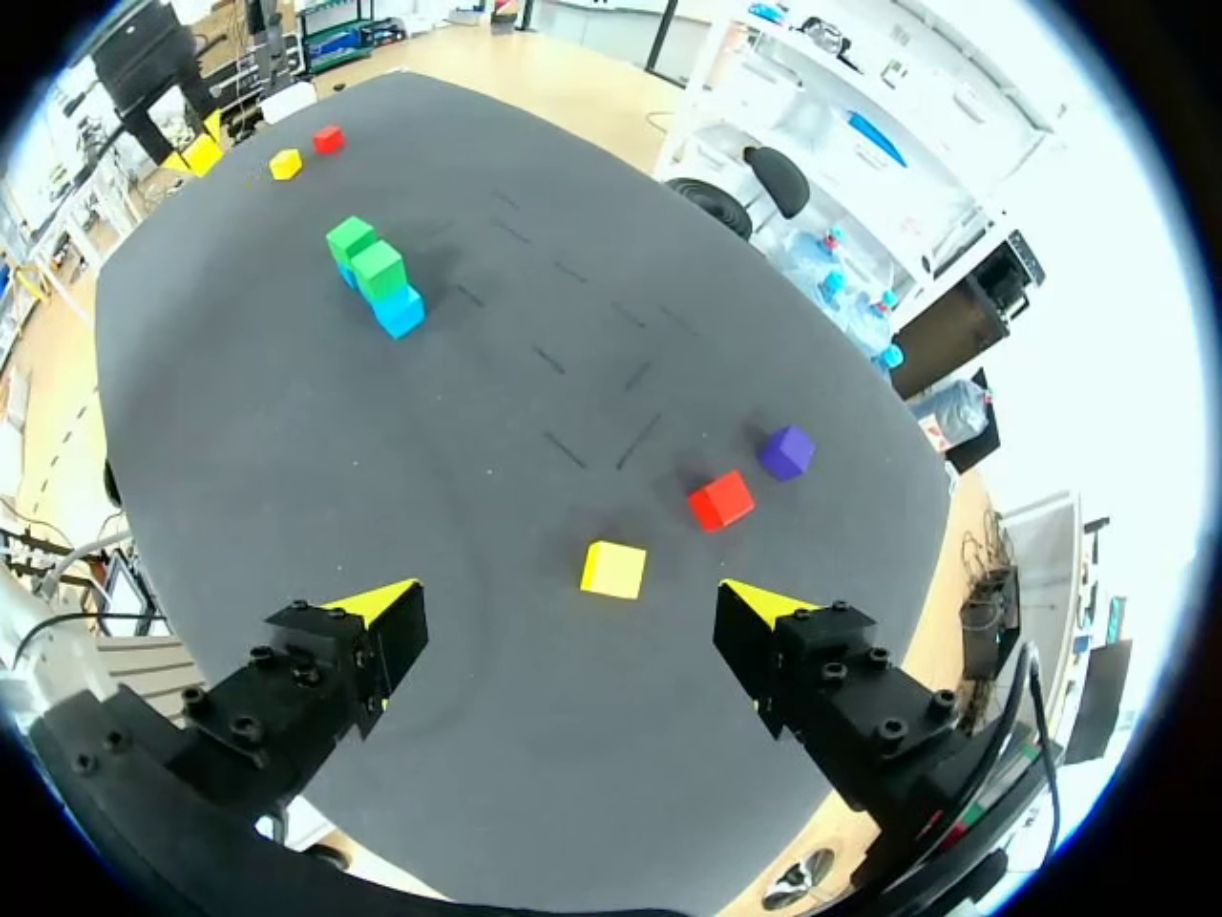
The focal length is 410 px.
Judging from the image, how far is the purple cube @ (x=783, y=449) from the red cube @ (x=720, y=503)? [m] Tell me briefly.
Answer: Looks like 0.075 m.
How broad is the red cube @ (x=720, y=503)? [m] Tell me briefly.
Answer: About 0.044 m, judging by the image.
